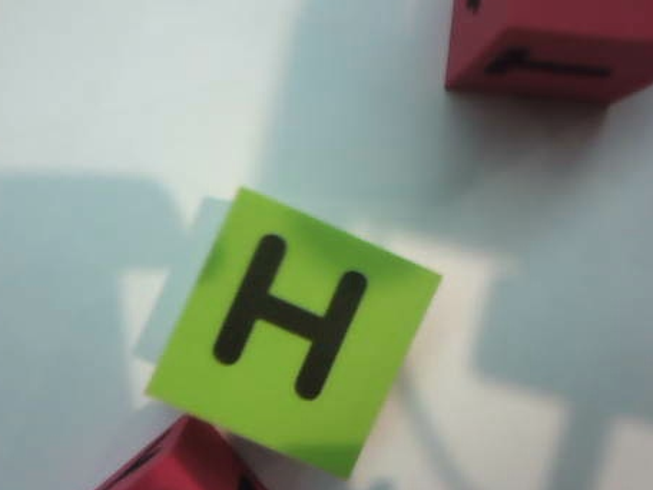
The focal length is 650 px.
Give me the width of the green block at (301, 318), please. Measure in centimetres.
Probably around 4.9 cm.

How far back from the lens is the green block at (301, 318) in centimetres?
About 14.4 cm.

